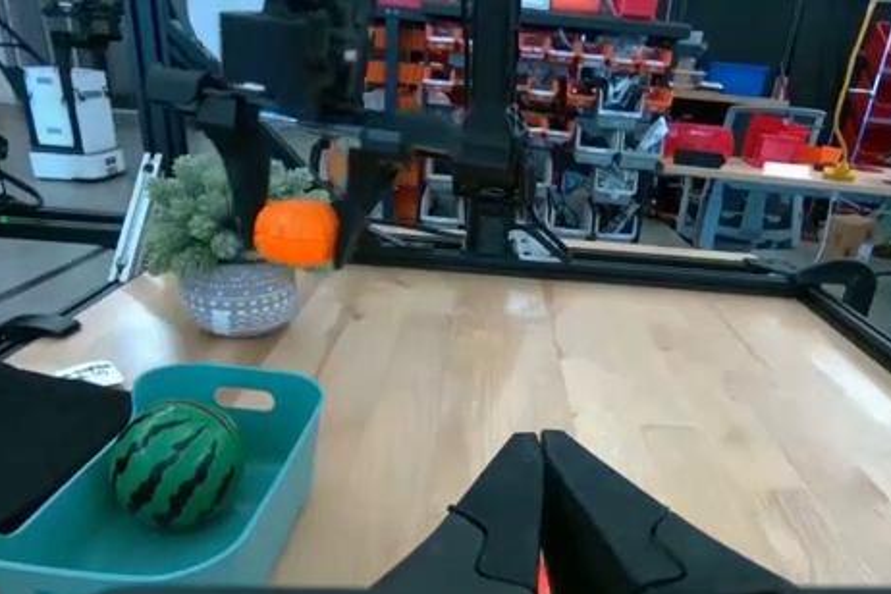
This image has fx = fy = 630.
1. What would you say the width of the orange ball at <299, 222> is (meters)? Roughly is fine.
That'd be about 0.05 m.
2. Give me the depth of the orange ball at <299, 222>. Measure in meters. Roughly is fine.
It's 0.37 m away.
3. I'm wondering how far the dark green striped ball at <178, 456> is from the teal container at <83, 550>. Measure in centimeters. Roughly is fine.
My estimate is 6 cm.
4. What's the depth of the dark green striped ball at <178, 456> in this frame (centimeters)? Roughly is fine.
Roughly 28 cm.
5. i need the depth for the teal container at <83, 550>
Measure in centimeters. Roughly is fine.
About 28 cm from the camera.
